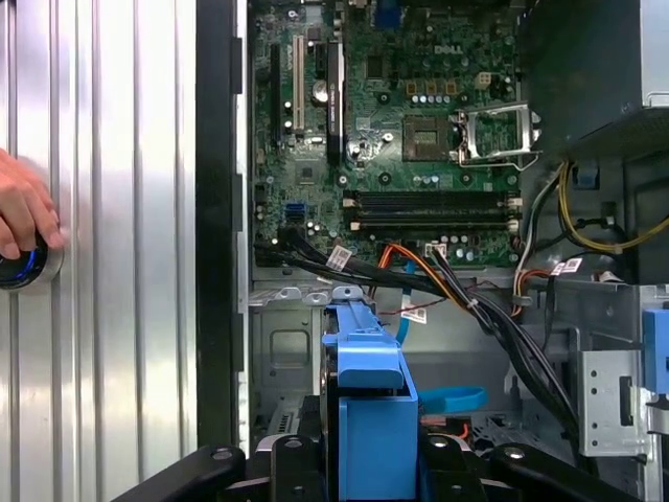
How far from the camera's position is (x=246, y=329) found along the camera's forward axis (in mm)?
230

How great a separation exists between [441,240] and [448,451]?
0.921ft

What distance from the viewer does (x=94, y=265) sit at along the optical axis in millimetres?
402

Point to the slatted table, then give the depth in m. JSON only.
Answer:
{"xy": [127, 208], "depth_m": 0.403}

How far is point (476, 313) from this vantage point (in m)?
0.33

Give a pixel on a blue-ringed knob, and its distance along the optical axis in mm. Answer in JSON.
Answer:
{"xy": [20, 268], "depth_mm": 367}

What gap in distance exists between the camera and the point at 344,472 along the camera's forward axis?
106 millimetres

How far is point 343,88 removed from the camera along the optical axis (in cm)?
32.0

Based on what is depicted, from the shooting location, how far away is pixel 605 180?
40.0 centimetres

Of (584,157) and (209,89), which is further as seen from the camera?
(584,157)

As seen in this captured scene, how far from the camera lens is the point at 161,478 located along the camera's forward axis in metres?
0.10

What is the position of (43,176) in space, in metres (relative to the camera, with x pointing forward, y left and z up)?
(0.397, 0.279, 0.077)

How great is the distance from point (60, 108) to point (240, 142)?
283mm

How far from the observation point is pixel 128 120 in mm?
402

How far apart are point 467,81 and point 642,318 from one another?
256mm

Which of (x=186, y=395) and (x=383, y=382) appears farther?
(x=186, y=395)

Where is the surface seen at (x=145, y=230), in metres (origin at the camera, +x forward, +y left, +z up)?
(0.404, 0.182, 0.024)

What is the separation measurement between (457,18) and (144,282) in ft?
1.29

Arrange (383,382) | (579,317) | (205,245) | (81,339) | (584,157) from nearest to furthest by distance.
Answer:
(383,382)
(205,245)
(579,317)
(584,157)
(81,339)
